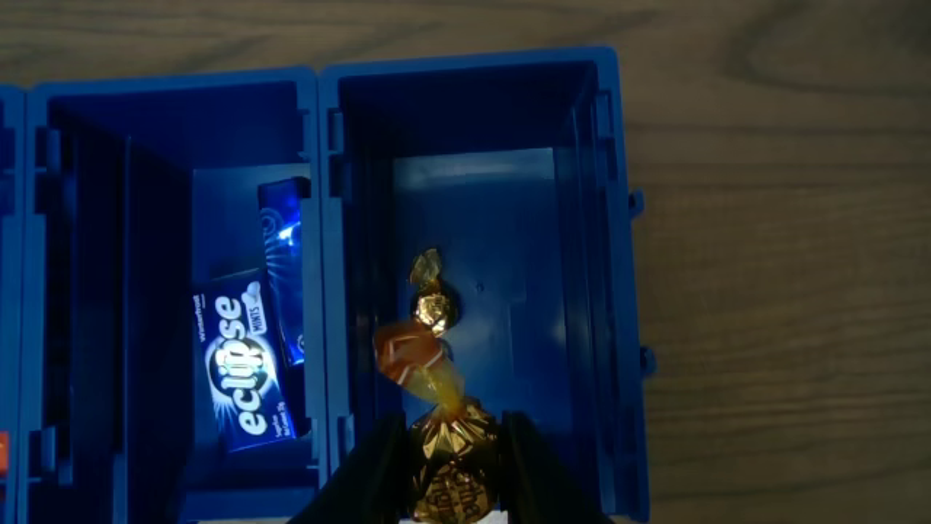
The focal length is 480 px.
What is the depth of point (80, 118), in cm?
17.5
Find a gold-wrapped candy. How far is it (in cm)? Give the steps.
Position in the image: (434, 307)
Endpoints: (415, 257), (444, 331)
Apparent size = √((444 − 415)² + (331 − 257)²) = 79 px
True size ≈ 3.8 cm
Depth = focal length × true size ÷ apparent size = 480 × 3.8 ÷ 79 = 23.1 cm
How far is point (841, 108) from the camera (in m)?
0.240
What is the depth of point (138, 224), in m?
0.199
